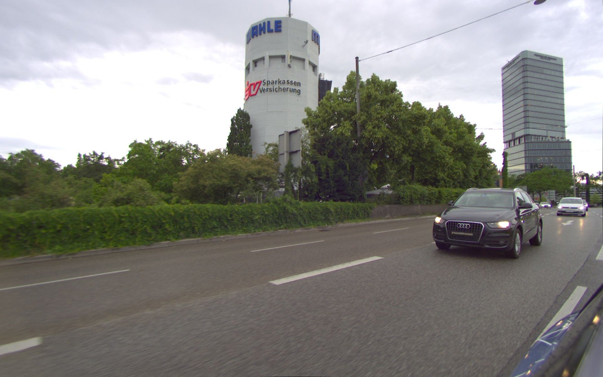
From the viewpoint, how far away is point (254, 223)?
12.9 metres

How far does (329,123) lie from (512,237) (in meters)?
17.5

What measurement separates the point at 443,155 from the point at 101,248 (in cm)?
2787

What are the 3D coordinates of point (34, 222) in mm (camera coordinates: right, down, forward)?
(-7125, 977, 8446)

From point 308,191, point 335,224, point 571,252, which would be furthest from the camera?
point 308,191

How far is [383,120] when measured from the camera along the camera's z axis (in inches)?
852

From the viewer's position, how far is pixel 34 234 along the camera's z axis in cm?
847

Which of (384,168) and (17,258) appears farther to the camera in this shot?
(384,168)

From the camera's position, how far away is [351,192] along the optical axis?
63.5 ft

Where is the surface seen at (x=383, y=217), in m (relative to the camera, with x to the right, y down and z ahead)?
(5.43, 1.97, 19.72)

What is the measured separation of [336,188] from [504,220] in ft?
39.3

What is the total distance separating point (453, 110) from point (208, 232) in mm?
37789

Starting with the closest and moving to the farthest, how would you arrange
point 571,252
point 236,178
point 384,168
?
point 571,252
point 236,178
point 384,168

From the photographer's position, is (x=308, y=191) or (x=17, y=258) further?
(x=308, y=191)

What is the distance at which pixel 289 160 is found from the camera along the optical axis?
1600 centimetres

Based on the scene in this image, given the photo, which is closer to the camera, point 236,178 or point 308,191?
point 236,178

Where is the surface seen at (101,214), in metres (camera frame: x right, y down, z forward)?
(-5.97, 0.85, 9.50)

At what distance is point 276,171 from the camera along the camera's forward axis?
17.7 metres

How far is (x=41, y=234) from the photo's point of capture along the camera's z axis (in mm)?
8485

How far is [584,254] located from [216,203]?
12.6m

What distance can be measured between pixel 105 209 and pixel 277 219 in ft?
21.5

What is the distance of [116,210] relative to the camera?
9.83 meters

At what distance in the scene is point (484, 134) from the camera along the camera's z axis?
146 ft
